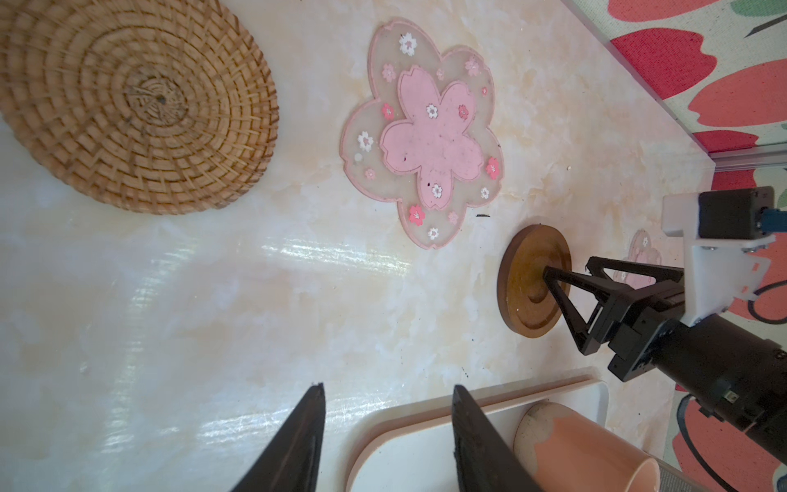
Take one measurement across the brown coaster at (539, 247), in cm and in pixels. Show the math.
True span ~ 10.6 cm
Opposite edges: (520, 334), (545, 225)
Span in pixels = sqrt((545 - 520)**2 + (334 - 225)**2) = 112 px
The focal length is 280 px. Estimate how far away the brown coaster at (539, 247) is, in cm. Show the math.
Distance = focal length * true span / span in pixels = 280 * 10.6 / 112 = 26.5 cm
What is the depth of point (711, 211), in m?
0.158
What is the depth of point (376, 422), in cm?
21.5
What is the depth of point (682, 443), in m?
0.568
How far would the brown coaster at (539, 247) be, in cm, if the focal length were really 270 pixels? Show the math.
Distance = focal length * true span / span in pixels = 270 * 10.6 / 112 = 25.6 cm
